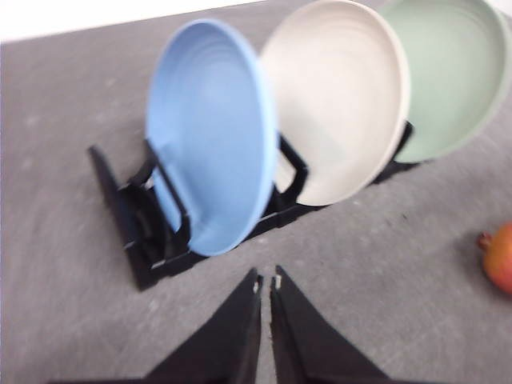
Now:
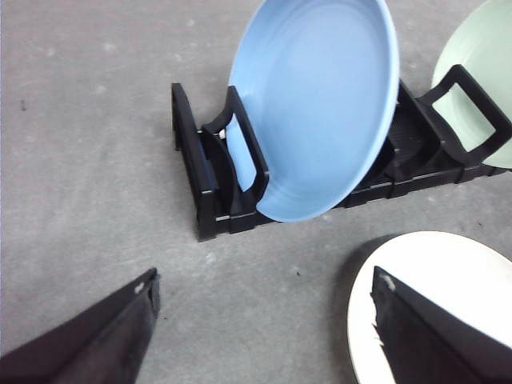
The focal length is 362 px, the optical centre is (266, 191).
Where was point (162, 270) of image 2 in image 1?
[107, 328]
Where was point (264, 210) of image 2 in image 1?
[196, 248]
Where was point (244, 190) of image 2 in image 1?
[175, 232]
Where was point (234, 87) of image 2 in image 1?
[149, 139]
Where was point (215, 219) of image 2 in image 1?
[150, 268]
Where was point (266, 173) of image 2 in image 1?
[187, 214]
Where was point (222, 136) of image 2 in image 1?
[148, 185]
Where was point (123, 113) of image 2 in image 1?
[52, 182]
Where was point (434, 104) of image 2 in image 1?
hidden
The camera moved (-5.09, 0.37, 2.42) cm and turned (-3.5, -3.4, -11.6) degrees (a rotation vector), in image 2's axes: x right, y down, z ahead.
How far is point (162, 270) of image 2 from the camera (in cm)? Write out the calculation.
Match in image 1: (107, 328)
Lens distortion: small
Without the rotation = (107, 328) rotated by (3.5, 3.4, 11.6) degrees = (114, 269)
Shift in x = 114 - 162 = -48 px
Pixels from centre = 114 - 266 = -152 px
Depth = (focal length * move right - pixels from centre * move ahead) / shift = (362 * (-5.09) - (-152) * 2.42) / (-48) = (-1842.58 - (-367.84)) / (-48) = -1474.74 / (-48) = 30.7 cm
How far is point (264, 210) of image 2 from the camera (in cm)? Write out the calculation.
Match in image 1: (196, 248)
Lens distortion: small
Without the rotation = (196, 248) rotated by (3.5, 3.4, 11.6) degrees = (211, 212)
Shift in x = 211 - 264 = -53 px
Pixels from centre = 211 - 266 = -55 px
Depth = (focal length * move right - pixels from centre * move ahead) / shift = (362 * (-5.09) - (-55) * 2.42) / (-53) = (-1842.58 - (-133.1)) / (-53) = -1709.48 / (-53) = 32.3 cm
